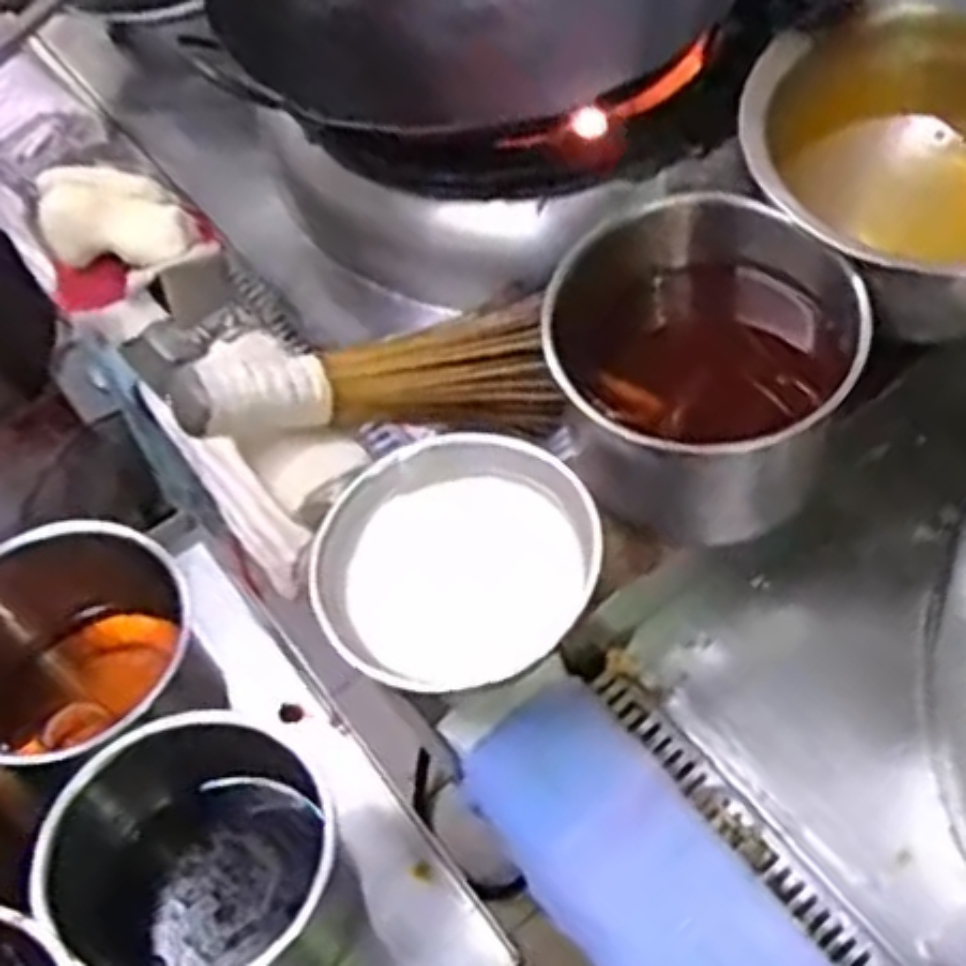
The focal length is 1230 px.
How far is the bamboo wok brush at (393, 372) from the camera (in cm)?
85.1
